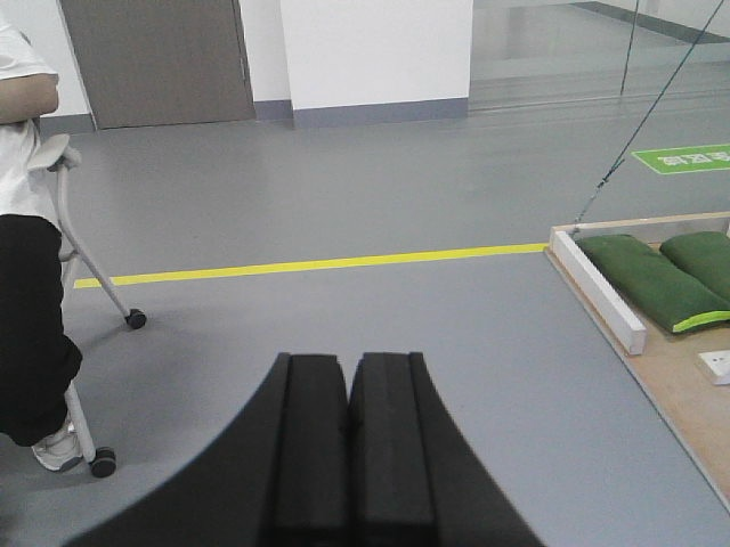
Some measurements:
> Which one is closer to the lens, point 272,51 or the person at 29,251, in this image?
the person at 29,251
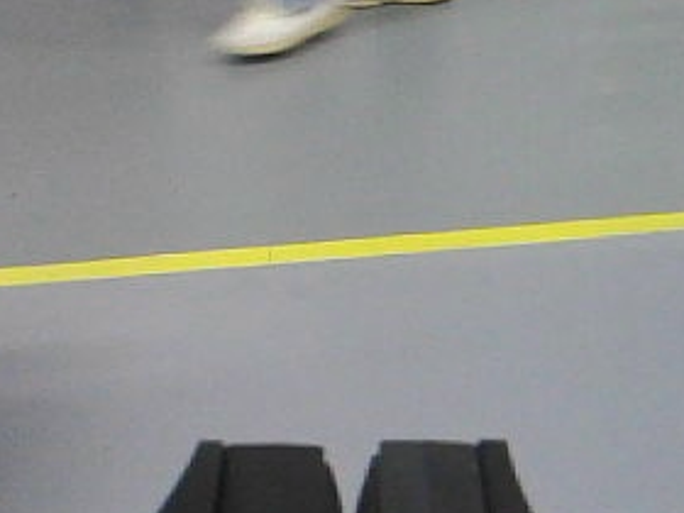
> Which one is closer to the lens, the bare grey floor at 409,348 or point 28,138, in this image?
the bare grey floor at 409,348
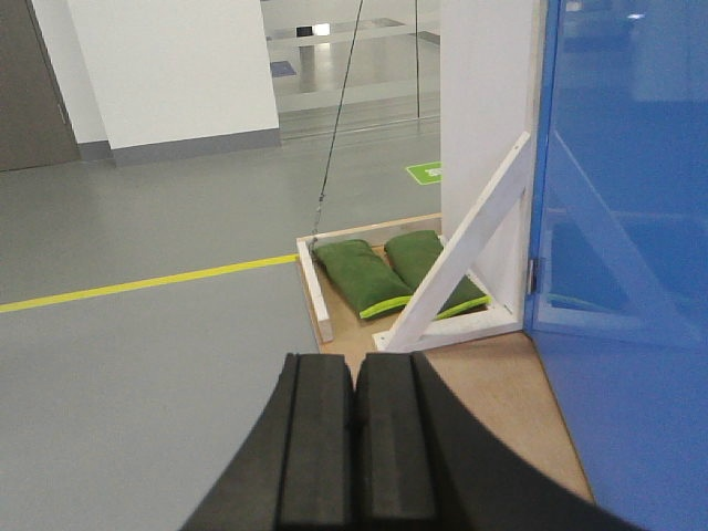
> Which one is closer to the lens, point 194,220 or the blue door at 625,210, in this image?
the blue door at 625,210
